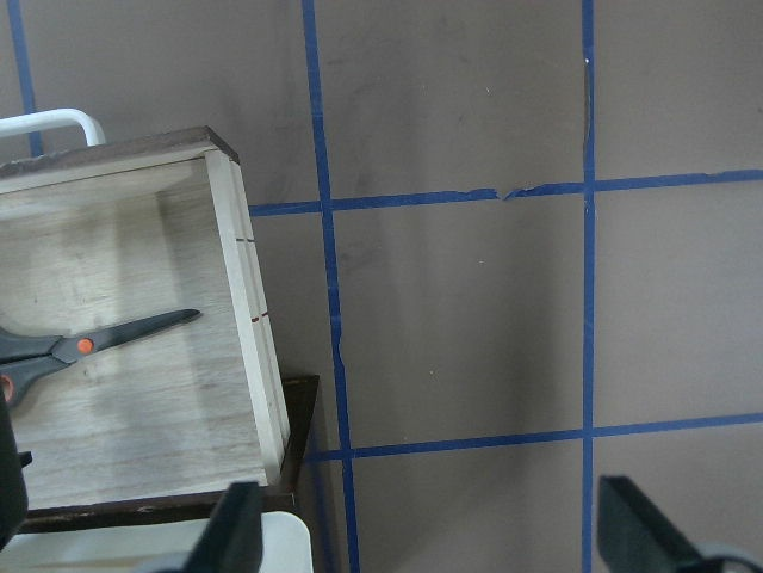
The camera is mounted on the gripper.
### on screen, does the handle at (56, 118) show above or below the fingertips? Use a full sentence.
The handle at (56, 118) appears above the fingertips in the 2D image.

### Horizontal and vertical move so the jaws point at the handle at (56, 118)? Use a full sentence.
For a straight-on approach to the handle at (56, 118), shift the end effector 0.219 metres left and 0.146 metres up.

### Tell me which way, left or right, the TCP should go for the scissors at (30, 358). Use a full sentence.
Aligning the TCP with the scissors at (30, 358) requires a shift to the left.

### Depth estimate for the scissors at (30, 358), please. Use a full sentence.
From the lens, the scissors at (30, 358) are about 0.380 metres away.

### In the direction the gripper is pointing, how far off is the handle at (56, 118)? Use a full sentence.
Along the tool axis, the handle at (56, 118) sits beyond the tool tip by 0.200 metres.

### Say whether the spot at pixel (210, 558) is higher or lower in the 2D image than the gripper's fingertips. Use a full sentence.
The spot at pixel (210, 558) is lower in the 2D image.

